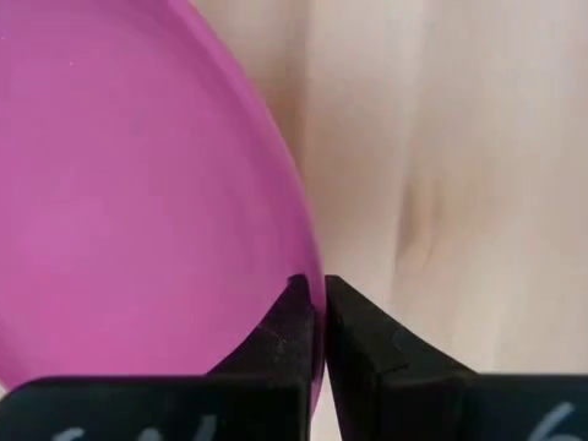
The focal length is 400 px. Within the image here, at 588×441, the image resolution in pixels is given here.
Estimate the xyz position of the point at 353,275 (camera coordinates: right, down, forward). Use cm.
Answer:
(2.4, 2.2, 16.4)

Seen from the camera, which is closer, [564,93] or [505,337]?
[564,93]

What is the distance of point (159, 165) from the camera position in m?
0.125

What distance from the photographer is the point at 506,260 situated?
152 mm

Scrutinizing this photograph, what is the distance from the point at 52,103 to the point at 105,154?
2.4 cm

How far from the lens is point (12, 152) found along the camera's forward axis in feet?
0.447

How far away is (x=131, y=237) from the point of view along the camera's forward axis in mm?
136

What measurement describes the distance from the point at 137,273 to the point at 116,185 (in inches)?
1.25

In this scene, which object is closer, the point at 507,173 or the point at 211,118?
the point at 211,118

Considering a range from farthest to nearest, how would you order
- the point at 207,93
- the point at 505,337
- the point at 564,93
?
the point at 505,337, the point at 564,93, the point at 207,93

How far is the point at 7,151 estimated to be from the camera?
136 millimetres

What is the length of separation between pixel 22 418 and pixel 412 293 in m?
0.146

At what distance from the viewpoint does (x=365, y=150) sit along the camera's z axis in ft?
0.492

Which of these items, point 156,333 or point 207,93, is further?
point 156,333

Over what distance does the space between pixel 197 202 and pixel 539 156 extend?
0.389 feet

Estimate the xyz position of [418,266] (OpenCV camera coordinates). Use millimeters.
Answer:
(49, 18, 159)

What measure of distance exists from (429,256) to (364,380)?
0.315 ft

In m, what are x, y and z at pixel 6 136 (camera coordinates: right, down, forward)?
(-0.100, -0.029, 0.134)

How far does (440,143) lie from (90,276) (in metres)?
0.137

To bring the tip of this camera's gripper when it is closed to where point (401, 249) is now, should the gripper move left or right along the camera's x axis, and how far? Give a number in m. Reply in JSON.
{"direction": "right", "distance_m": 0.035}

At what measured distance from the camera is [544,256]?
0.490 feet

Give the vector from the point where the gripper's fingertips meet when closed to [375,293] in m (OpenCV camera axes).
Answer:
(0.026, 0.011, 0.055)

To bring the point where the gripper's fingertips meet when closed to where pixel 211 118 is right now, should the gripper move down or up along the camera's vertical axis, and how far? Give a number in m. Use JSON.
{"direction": "up", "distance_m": 0.049}

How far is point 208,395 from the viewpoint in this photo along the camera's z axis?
3.6 cm

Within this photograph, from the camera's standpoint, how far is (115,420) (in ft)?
0.119

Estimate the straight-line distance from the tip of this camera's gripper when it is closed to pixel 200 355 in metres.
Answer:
0.054

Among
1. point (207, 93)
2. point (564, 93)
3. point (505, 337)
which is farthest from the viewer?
point (505, 337)
